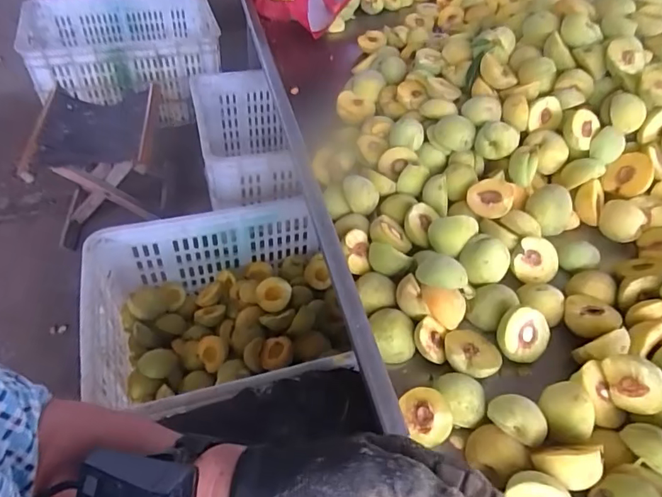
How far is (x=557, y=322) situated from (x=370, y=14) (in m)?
0.935

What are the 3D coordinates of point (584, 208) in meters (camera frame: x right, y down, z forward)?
(0.370, -0.059, 0.720)

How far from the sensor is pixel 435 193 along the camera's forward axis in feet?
2.246

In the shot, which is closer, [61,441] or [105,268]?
[61,441]

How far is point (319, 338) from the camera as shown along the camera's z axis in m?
0.871

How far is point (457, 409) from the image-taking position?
47.6 centimetres

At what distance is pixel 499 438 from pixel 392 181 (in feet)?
1.234

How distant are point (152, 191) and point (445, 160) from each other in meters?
0.888

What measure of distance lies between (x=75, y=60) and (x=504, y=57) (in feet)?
3.678

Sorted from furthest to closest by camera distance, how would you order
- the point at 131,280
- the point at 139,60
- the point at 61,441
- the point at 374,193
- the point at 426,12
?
the point at 139,60
the point at 426,12
the point at 131,280
the point at 374,193
the point at 61,441

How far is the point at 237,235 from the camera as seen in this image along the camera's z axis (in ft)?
3.048

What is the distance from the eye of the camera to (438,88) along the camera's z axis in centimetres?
77.5

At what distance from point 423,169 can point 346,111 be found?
221 mm

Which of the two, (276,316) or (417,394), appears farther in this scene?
(276,316)

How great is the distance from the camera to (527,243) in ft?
2.082

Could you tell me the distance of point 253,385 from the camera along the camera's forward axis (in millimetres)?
633

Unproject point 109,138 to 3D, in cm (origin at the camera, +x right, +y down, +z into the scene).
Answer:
(-47.1, -23.4, 103.9)

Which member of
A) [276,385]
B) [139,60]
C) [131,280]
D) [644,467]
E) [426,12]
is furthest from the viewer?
[139,60]

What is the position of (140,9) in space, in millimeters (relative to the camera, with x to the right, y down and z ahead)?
(-595, -747, 1530)

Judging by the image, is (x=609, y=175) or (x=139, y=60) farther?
(x=139, y=60)

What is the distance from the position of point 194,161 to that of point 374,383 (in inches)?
46.81

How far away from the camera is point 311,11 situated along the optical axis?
3.522 ft

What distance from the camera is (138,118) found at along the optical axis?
42.12 inches
